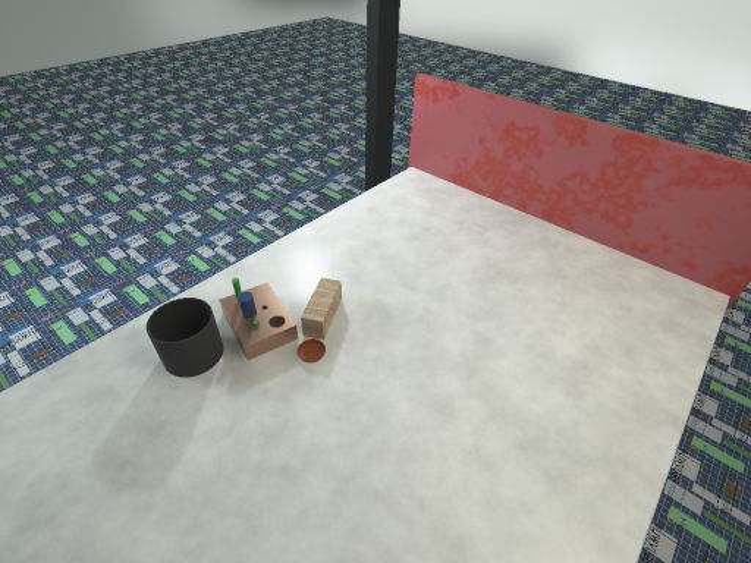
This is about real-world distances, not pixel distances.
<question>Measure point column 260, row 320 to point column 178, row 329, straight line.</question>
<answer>0.143 metres</answer>
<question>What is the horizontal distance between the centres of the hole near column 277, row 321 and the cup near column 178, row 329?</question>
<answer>0.147 metres</answer>
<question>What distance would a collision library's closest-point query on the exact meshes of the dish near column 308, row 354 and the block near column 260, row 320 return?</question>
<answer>0.016 metres</answer>
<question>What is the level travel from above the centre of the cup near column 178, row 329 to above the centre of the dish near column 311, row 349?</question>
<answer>0.202 metres</answer>
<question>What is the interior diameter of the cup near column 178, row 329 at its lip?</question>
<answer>0.094 metres</answer>
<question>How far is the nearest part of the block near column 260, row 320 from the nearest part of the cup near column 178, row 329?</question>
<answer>0.023 metres</answer>
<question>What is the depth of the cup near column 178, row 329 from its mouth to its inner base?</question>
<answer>0.084 metres</answer>
